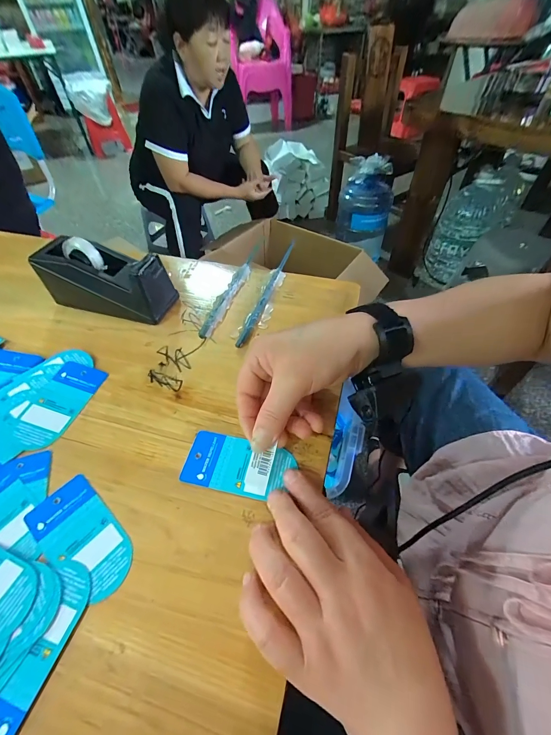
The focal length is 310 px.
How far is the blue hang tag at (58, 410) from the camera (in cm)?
30.4
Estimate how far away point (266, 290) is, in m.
0.40
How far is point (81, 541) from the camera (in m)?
0.23
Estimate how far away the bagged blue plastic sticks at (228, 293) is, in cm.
41.3
